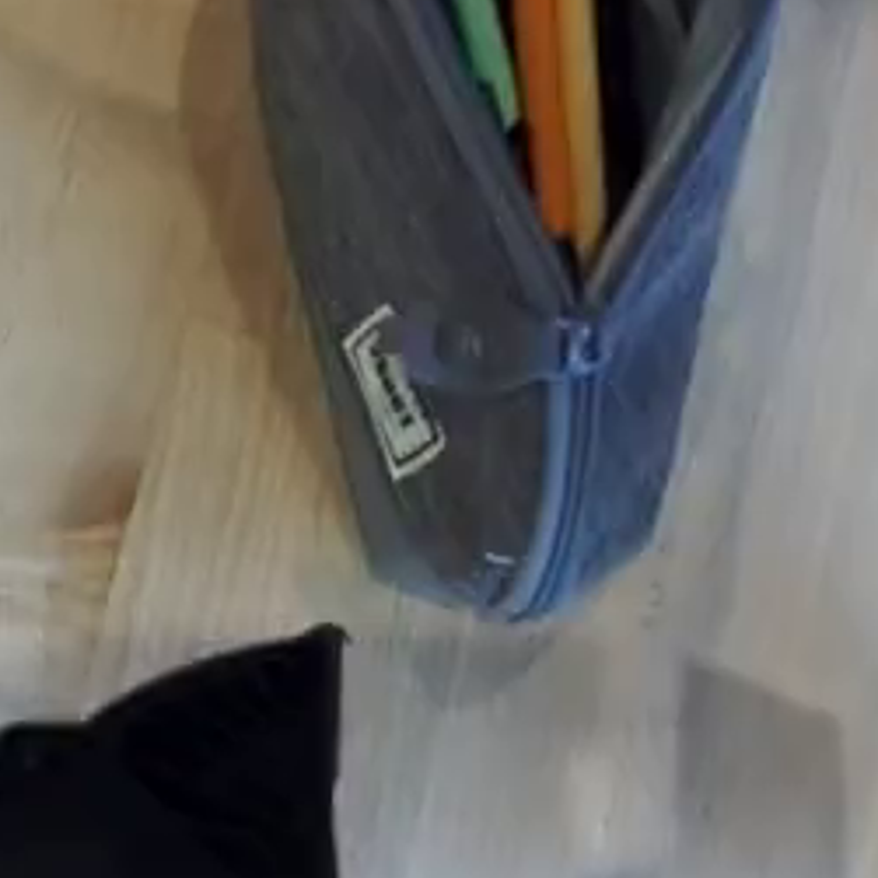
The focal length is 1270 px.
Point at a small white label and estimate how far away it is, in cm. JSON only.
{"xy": [411, 435], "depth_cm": 29.6}
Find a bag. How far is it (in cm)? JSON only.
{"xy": [505, 369], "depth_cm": 26.0}
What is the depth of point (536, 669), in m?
0.336
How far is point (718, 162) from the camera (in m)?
0.271
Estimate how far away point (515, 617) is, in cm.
29.8
